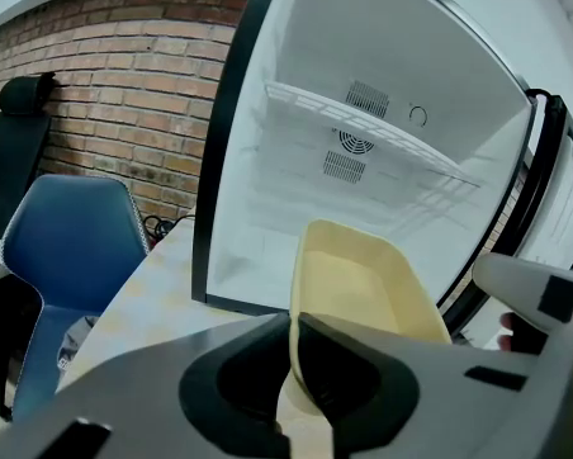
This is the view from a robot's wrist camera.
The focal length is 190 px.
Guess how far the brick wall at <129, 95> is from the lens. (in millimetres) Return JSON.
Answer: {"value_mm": 439}
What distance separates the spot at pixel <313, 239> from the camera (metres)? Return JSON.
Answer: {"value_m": 0.192}
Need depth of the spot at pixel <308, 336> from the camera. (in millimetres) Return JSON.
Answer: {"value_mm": 93}
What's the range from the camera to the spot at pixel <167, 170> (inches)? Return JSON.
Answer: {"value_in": 22.4}
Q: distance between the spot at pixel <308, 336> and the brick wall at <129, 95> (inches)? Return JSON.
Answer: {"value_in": 31.4}
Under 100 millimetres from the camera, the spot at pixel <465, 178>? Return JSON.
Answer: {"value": false}
